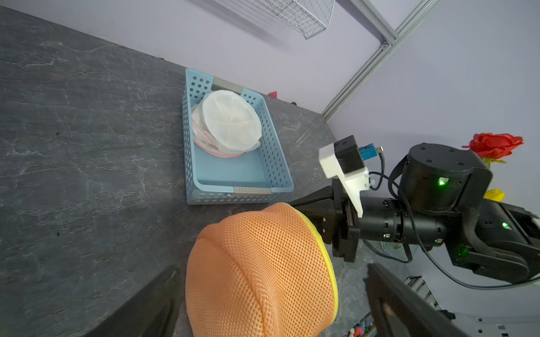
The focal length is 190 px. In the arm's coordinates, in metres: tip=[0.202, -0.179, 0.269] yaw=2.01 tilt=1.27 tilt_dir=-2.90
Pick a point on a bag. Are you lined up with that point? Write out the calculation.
Bag: pixel (260, 271)
Going straight down, the gripper lands at: (169, 321)
Error right in the picture ≈ 0.036 m
Error up in the picture ≈ 0.023 m
Picture right, in the arm's axes = (cos(yaw), sin(yaw)) = (cos(2.01), sin(2.01)) = (-0.425, 0.905)
Picture up, in the arm's axes = (-sin(yaw), cos(yaw)) = (-0.905, -0.425)
Move = error right × picture right + error up × picture up = 0.036 × (-0.425, 0.905) + 0.023 × (-0.905, -0.425) = (-0.036, 0.023) m
Goal = tip + move = (0.202, -0.179) + (-0.036, 0.023) = (0.166, -0.156) m
Length of the move = √((-0.036)² + 0.023²) = 0.043 m
Lined up (within 0.02 m)? 0.043 ≥ 0.02, so no
